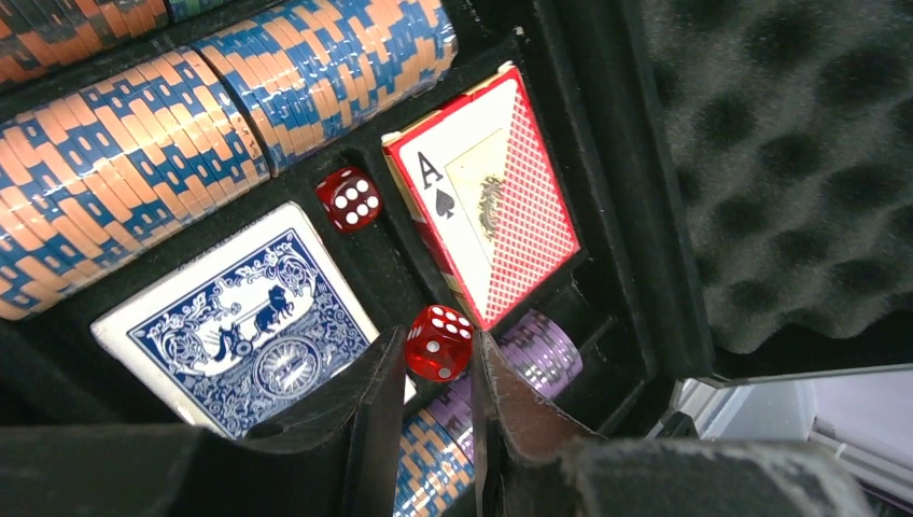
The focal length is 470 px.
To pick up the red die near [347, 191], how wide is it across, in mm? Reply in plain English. 19 millimetres or so.
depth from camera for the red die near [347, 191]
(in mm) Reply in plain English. That's 158 millimetres.
